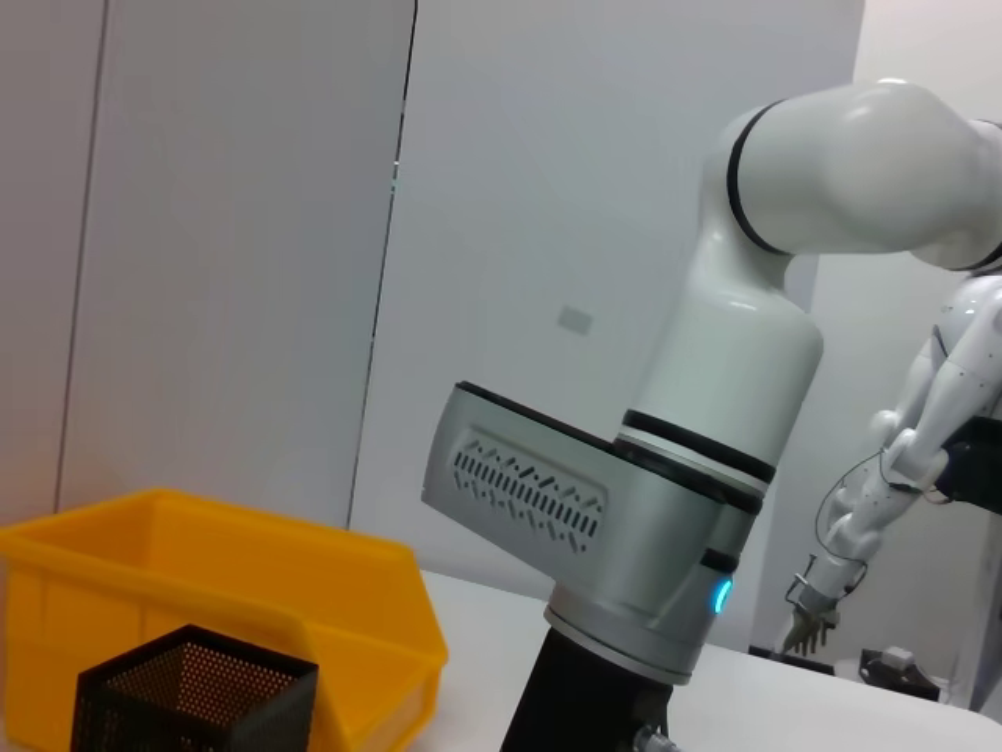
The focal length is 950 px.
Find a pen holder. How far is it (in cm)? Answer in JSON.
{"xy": [190, 690], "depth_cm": 44.8}
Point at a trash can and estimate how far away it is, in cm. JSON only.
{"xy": [221, 596], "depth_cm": 46.8}
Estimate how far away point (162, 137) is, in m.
0.60
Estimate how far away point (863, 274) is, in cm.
237.6
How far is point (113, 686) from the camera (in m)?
0.41
